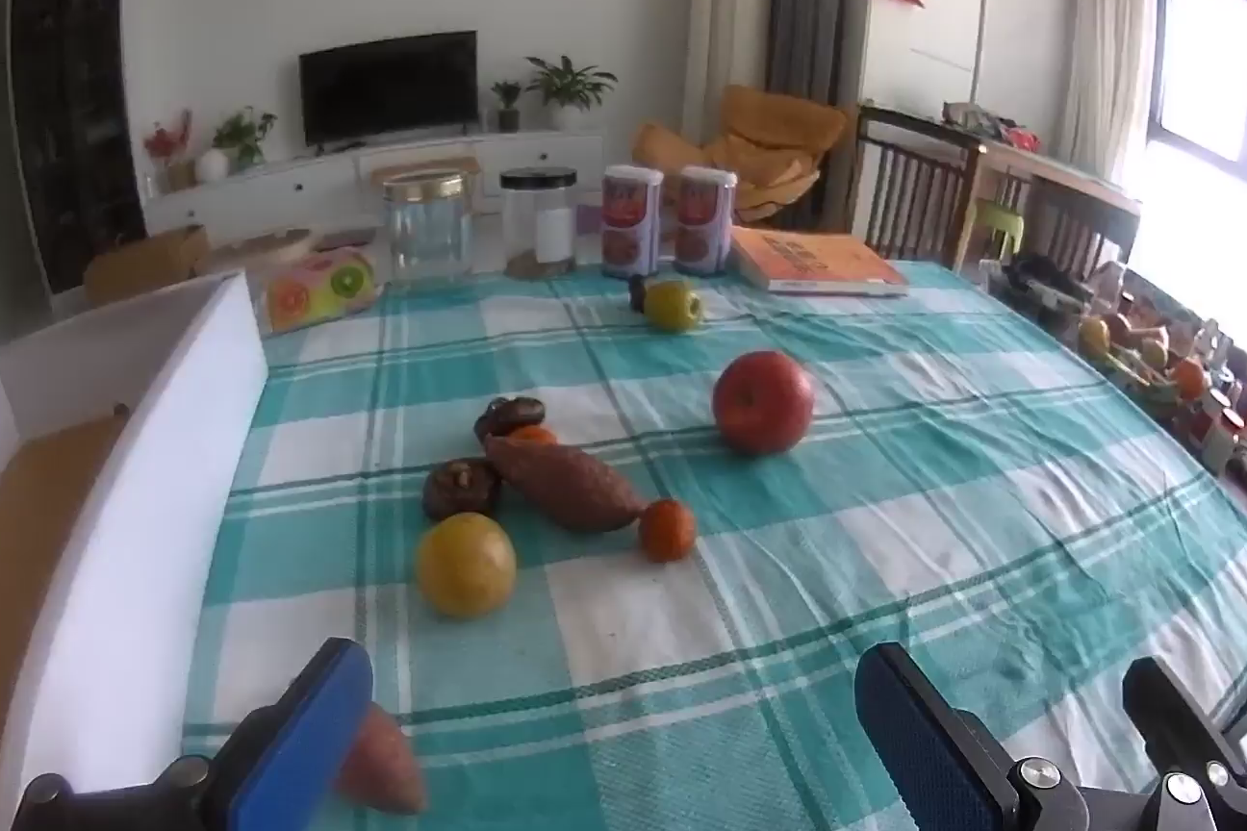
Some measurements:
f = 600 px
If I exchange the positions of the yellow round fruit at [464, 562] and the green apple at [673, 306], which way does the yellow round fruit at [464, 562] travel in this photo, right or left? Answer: Right.
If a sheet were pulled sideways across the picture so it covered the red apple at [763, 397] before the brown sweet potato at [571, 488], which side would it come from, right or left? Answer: Right.
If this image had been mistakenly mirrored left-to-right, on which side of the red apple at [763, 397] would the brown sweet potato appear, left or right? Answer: Right.
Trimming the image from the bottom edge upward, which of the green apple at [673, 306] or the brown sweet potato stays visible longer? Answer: The green apple.
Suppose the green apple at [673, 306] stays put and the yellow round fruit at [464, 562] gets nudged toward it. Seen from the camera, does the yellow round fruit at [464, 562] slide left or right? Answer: Right.
